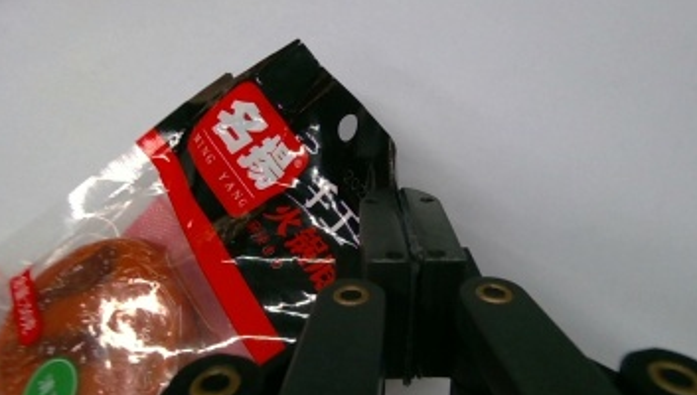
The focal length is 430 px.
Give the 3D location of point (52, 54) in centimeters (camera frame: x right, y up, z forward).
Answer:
(-15.7, 7.6, 23.1)

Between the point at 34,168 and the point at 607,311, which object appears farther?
the point at 34,168

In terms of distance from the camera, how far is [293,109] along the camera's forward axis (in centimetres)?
10.9

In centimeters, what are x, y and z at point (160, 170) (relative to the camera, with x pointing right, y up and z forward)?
(-5.0, 0.7, 11.5)

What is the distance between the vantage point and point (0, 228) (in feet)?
0.575

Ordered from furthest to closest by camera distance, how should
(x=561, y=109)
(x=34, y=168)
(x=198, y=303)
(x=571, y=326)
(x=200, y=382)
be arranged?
(x=34, y=168), (x=561, y=109), (x=571, y=326), (x=198, y=303), (x=200, y=382)

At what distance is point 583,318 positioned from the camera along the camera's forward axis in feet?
0.394

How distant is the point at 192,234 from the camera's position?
0.354 ft

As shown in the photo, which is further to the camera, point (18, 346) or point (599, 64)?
point (599, 64)

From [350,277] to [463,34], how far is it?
0.145m

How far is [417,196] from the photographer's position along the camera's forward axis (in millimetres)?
106

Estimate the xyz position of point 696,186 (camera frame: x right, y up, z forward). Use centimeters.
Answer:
(11.2, 0.3, 13.4)

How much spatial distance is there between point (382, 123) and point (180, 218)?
88 mm

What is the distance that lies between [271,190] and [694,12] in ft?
0.621

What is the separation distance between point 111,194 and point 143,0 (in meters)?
0.168

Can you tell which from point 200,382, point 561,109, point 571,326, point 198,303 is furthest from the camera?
point 561,109

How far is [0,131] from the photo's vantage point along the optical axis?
20.6cm

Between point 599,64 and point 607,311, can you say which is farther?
point 599,64

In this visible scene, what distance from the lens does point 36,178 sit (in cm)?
18.6

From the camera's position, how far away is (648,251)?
0.414 feet

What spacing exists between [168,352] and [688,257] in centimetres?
14.4

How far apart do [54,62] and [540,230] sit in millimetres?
248

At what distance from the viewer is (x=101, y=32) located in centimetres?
23.3
